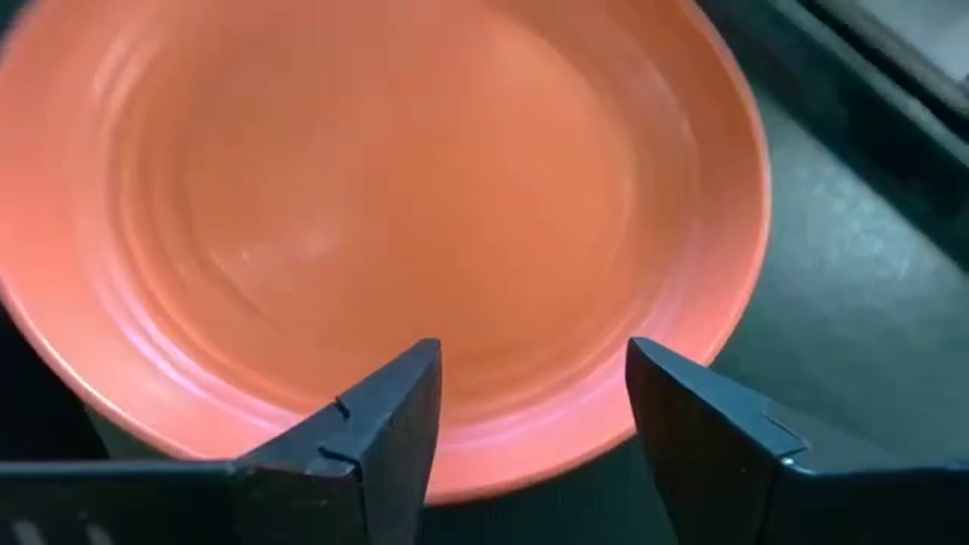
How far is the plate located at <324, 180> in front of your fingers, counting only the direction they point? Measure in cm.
8.2
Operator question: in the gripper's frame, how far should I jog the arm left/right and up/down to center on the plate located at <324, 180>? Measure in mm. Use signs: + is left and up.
[72, 25]
